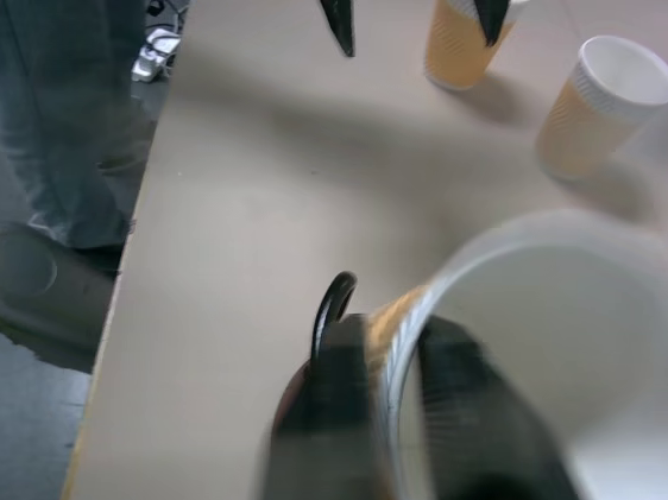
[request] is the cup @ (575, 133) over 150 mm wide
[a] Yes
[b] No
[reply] b
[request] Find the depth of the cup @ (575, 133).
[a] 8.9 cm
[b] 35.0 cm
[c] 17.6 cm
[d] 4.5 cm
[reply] b
